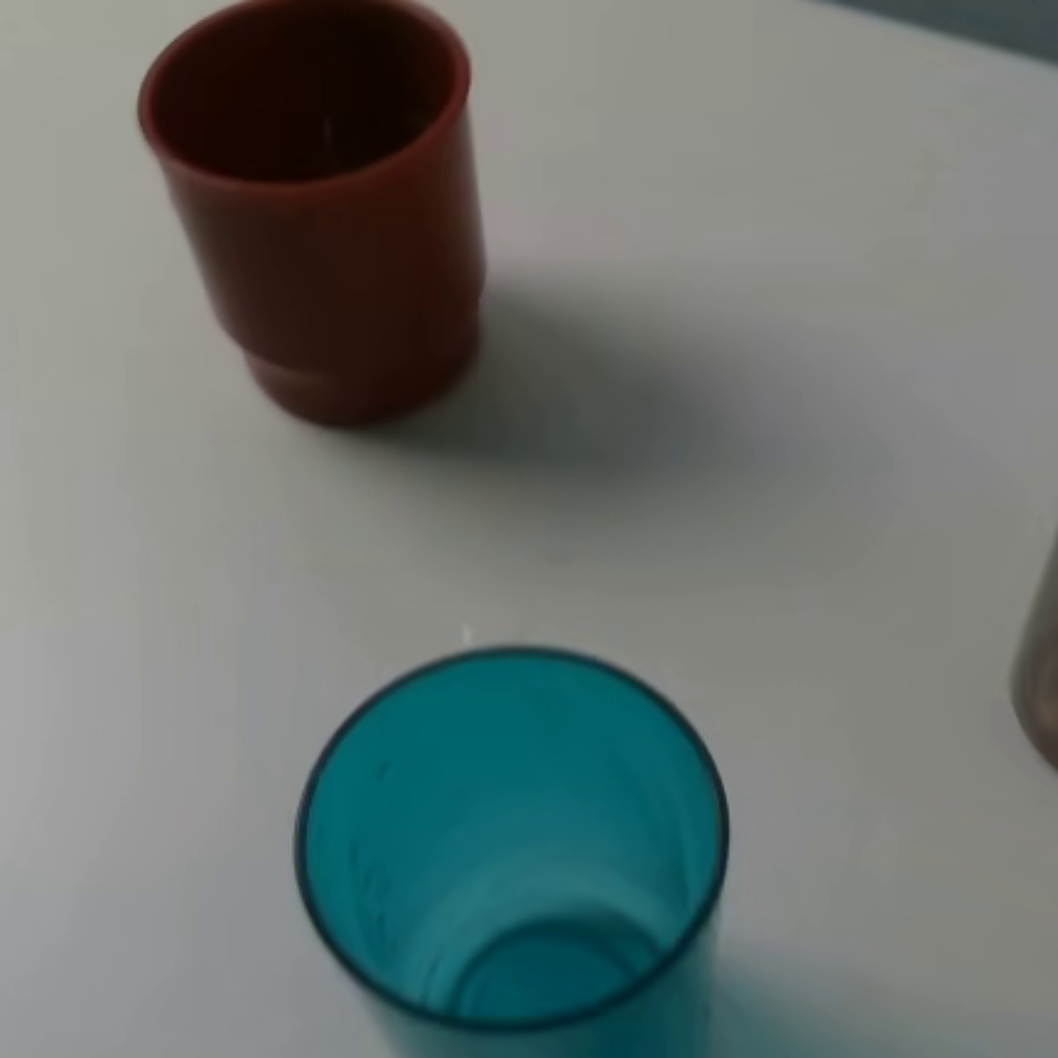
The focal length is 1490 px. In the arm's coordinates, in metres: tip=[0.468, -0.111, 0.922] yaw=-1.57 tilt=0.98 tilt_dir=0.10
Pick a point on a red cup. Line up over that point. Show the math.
Red cup: pixel (300, 119)
Going straight down, the gripper lands: below the picture
Gap right in the picture: about -0.055 m
Gap up in the picture: about 0.288 m
Picture right, in the arm's axes = (cos(yaw), sin(yaw)) = (cos(-1.57), sin(-1.57)) = (0.001, -1.000)
Picture up, in the arm's axes = (-sin(yaw), cos(yaw)) = (1.000, 0.001)
Move = gap right * picture right + gap up * picture up = -0.055 * (0.001, -1.000) + 0.288 * (1.000, 0.001) = (0.288, 0.055) m
New position = tip + move = (0.468, -0.111) + (0.288, 0.055) = (0.756, -0.056) m
Length of the move = sqrt(0.288^2 + 0.055^2) = 0.293 m
Lined up to begin with (within 0.02 m)? 0.293 >= 0.02, so no
